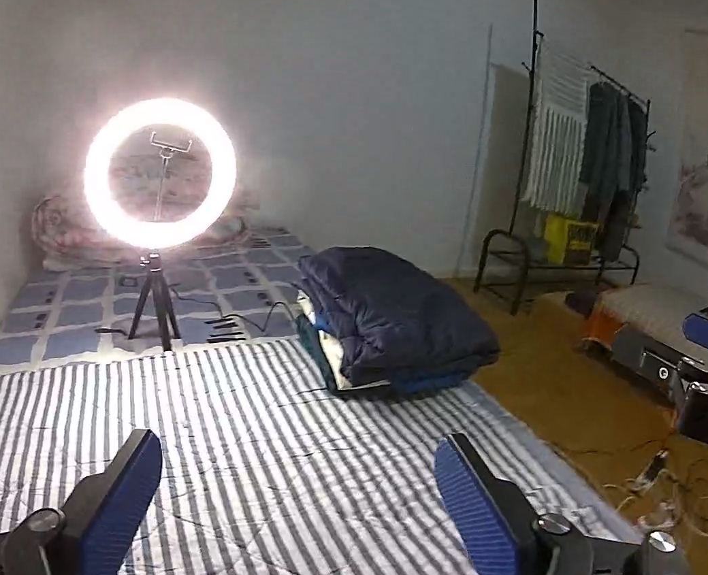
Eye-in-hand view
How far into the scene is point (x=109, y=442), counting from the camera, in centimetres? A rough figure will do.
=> 49 centimetres
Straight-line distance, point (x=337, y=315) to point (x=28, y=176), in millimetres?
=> 1174 millimetres
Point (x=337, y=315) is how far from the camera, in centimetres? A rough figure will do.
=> 62 centimetres
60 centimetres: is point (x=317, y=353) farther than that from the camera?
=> Yes
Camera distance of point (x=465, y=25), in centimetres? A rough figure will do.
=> 200 centimetres
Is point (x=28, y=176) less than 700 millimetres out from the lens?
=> No
